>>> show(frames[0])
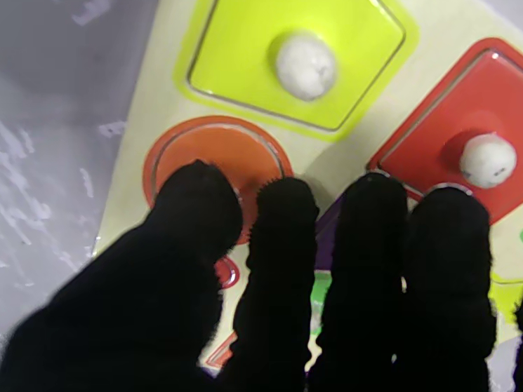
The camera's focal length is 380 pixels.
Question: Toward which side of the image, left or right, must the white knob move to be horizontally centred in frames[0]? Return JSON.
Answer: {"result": "left"}

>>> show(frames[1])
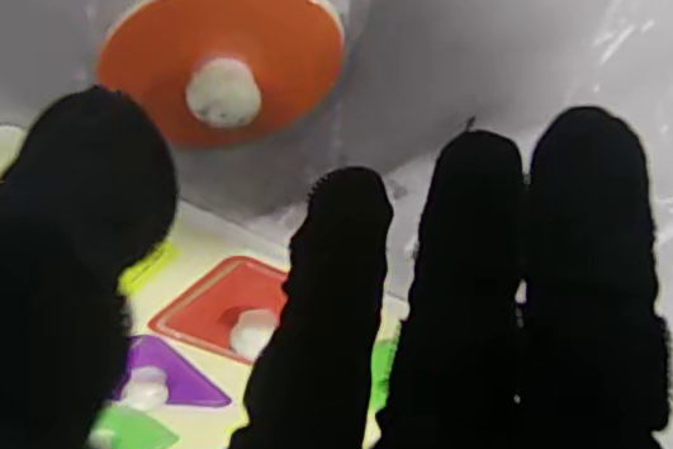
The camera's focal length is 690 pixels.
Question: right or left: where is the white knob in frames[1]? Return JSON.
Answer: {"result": "left"}

